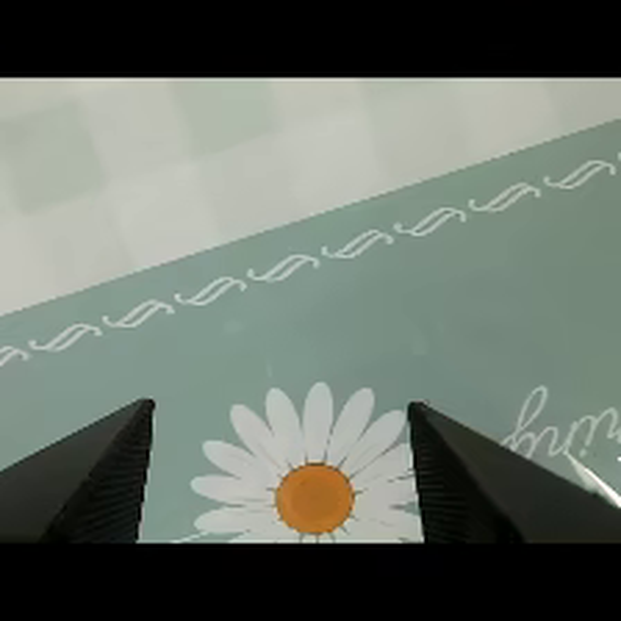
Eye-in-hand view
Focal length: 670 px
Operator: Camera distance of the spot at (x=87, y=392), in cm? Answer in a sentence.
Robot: It's 31.0 cm away.
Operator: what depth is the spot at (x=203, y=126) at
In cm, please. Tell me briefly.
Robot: Estimated at 29.0 cm.
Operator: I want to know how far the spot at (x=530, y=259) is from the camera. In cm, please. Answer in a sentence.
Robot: The spot at (x=530, y=259) sits about 30.7 cm away.
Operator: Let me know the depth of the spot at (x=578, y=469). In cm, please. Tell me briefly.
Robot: Around 32.9 cm.
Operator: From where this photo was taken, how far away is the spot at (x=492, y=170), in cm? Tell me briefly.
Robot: 29.9 cm or so.
